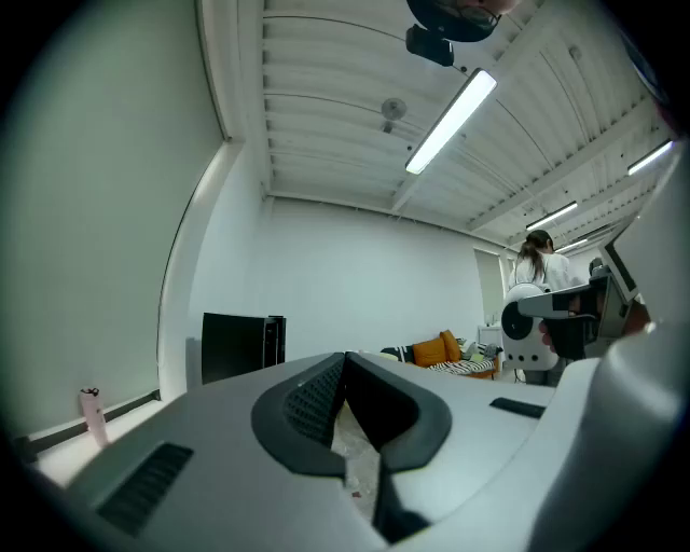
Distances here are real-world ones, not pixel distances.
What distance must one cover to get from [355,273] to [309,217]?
3.542 feet

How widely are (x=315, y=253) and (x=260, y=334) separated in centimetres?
157.8

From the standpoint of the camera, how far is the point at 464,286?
2.712m

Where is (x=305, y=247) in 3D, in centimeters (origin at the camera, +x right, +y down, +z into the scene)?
(-52.2, -34.5, 222.0)

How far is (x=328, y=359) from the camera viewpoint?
9.6 cm

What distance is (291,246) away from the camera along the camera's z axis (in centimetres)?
218.0

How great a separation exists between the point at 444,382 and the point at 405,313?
2485mm

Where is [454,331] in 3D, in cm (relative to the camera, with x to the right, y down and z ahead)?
(194.0, 104.0, 242.0)

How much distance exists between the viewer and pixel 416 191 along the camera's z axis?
2.283 m

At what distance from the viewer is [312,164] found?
6.229ft

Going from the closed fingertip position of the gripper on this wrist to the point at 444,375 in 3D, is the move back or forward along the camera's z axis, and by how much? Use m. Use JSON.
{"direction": "back", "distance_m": 0.045}

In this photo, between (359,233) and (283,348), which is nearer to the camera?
(283,348)

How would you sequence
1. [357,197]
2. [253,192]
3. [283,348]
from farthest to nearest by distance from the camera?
[357,197] → [253,192] → [283,348]

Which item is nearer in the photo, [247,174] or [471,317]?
[247,174]

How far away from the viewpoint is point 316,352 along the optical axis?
1.921 m

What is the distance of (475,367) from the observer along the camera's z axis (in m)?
1.645

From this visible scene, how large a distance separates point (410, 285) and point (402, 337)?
818 millimetres

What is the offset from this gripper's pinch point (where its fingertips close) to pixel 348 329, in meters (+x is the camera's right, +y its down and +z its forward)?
(0.067, 0.707, 1.973)

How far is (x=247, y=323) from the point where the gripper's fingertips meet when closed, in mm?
854

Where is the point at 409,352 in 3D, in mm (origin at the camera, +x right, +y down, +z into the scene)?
(938, 1138, 2081)

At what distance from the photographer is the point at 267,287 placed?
6.481ft

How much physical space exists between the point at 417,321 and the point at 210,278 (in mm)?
2611

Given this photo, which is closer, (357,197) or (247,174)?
(247,174)

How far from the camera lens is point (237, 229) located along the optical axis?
1471 millimetres

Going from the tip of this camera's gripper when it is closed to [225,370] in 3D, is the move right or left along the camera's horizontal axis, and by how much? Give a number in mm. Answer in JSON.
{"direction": "left", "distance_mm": 626}

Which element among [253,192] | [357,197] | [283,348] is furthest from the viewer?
[357,197]

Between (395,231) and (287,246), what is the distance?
5.737ft
